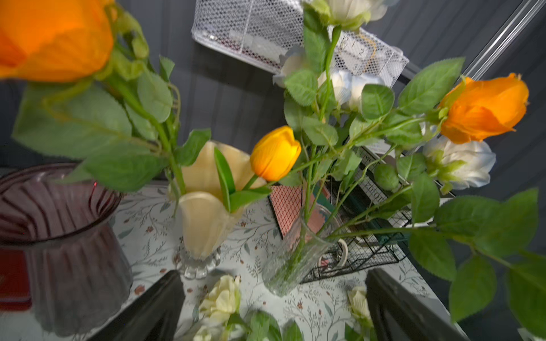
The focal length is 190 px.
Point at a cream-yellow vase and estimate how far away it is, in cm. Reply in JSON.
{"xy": [203, 219], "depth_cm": 25.8}
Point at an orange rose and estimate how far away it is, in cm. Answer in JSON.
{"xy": [488, 109], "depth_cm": 17.7}
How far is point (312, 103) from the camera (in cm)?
23.9
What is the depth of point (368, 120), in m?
0.221
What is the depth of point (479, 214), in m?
0.180
